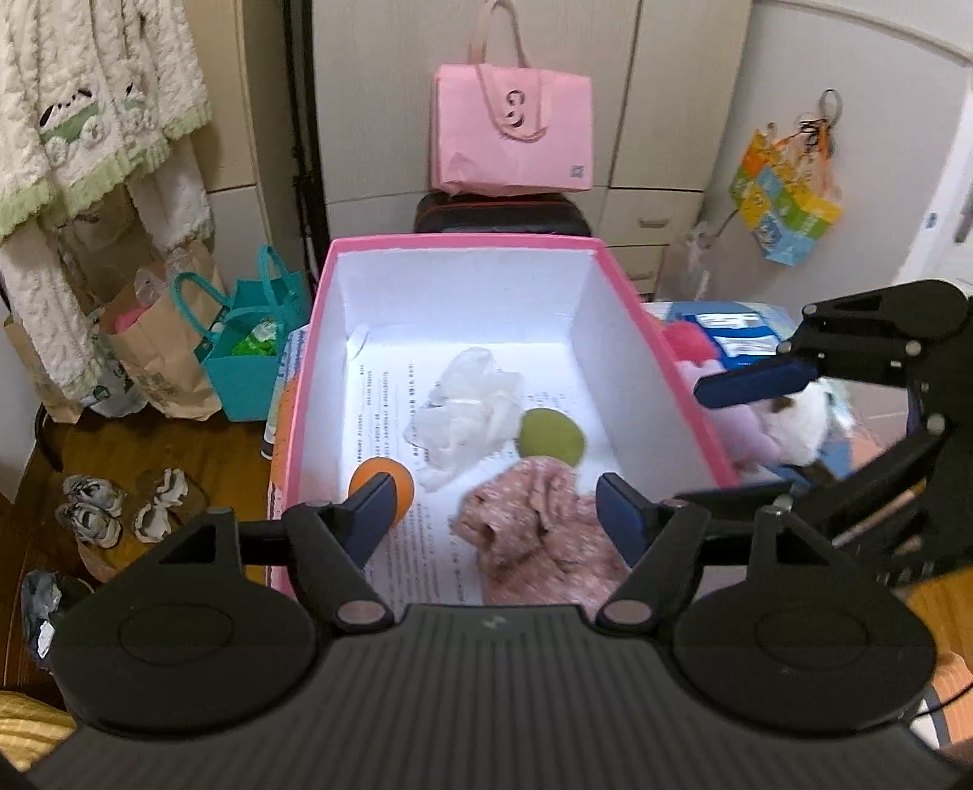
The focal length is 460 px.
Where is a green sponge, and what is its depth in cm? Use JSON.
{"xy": [550, 435], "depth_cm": 30.3}
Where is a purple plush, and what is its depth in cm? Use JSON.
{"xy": [743, 431], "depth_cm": 31.0}
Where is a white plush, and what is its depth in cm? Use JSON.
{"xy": [797, 419], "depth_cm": 30.3}
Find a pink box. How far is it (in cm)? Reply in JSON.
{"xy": [657, 359], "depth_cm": 26.6}
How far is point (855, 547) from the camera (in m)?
0.090
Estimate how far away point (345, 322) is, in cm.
35.8
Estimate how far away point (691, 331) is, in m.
0.385
